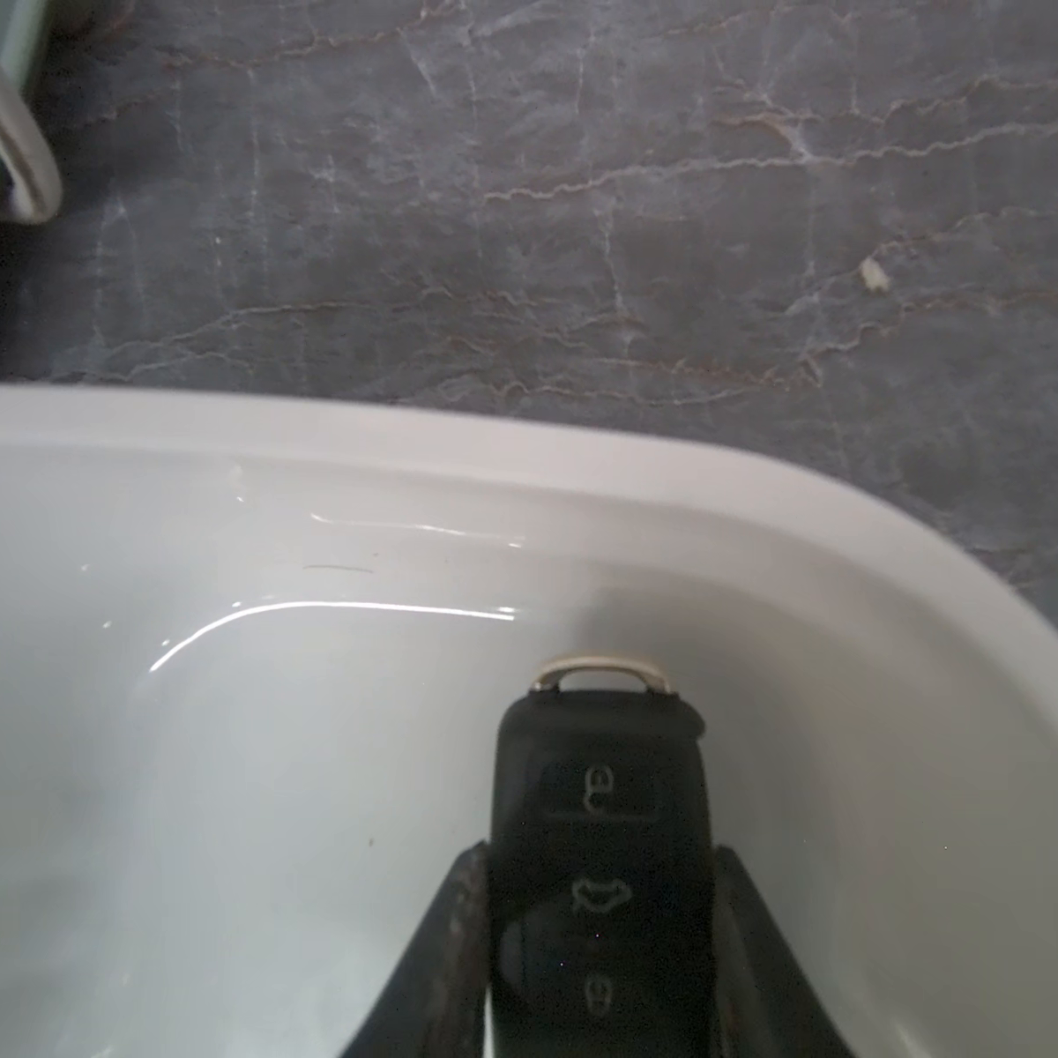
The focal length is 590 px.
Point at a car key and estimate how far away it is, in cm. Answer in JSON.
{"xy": [598, 828], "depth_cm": 8.5}
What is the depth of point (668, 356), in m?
0.12
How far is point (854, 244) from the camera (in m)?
0.12
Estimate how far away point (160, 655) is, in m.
0.11
